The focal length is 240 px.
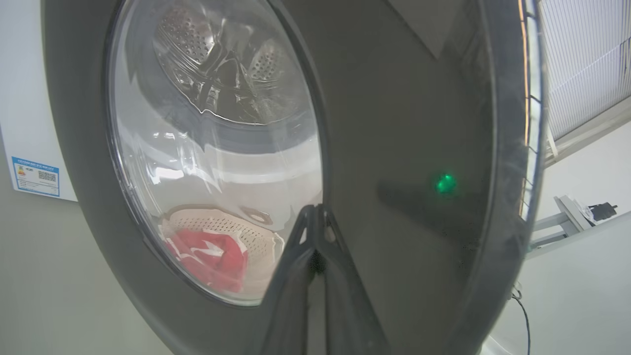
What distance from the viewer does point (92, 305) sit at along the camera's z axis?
1.543ft

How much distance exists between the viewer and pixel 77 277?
48.3cm

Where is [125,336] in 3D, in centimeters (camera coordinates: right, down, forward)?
(-39.5, 34.5, 47.4)

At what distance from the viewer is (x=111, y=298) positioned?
19.64 inches

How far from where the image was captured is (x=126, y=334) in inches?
18.77

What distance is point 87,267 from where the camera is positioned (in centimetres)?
50.4

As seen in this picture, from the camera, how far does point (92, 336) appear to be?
441mm

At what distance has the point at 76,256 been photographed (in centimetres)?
50.4

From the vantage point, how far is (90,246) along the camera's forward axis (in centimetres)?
53.3

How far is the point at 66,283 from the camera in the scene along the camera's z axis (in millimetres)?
465

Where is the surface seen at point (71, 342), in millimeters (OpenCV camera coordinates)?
(-460, 326, 415)
